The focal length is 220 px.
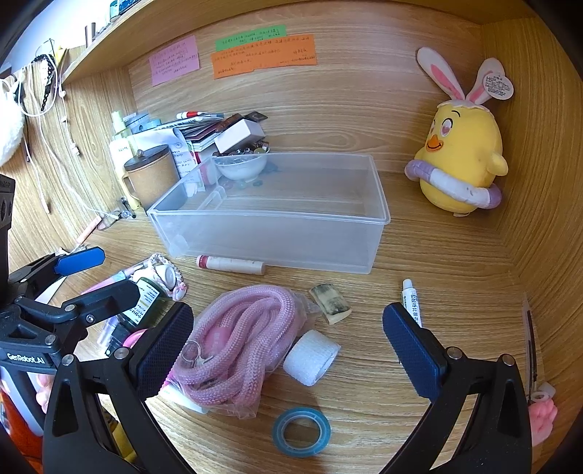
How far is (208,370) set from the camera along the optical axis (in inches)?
4.89

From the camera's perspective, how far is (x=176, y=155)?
14.19 inches

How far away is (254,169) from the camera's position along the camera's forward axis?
0.338 m

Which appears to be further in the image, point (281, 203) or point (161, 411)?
point (281, 203)

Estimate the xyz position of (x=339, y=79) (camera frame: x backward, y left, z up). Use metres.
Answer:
(-0.306, -0.090, 0.281)

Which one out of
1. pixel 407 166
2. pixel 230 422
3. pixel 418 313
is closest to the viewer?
pixel 230 422

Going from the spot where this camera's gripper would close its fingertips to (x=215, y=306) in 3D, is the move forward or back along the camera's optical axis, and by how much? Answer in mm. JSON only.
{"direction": "forward", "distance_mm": 48}

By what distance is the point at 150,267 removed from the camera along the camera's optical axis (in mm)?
216

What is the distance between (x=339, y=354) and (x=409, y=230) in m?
0.187

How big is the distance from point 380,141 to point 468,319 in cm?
33.1

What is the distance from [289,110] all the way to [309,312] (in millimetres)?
359

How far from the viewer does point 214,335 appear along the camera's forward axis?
0.508 ft

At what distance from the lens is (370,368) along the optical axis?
15.0 centimetres

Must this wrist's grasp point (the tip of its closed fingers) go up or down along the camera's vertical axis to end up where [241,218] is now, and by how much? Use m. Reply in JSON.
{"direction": "up", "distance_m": 0.058}

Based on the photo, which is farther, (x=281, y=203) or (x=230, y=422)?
(x=281, y=203)

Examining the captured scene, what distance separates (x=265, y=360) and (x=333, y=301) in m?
0.085

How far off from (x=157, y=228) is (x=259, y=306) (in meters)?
0.159

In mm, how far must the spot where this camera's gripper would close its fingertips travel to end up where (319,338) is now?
40

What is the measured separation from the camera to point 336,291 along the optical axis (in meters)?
0.200

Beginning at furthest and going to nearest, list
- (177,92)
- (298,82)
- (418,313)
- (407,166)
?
(177,92), (298,82), (407,166), (418,313)

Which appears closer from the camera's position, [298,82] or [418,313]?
[418,313]

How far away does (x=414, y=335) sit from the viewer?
72 mm

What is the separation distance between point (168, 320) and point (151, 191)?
1.036ft

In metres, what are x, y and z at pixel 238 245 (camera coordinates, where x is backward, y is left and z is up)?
(-0.232, 0.051, -0.003)

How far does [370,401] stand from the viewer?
12.9 cm

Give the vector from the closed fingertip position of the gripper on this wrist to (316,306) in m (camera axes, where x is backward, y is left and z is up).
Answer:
(-0.058, -0.024, -0.018)

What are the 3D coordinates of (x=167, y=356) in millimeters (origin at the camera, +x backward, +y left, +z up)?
(-75, 50, -47)
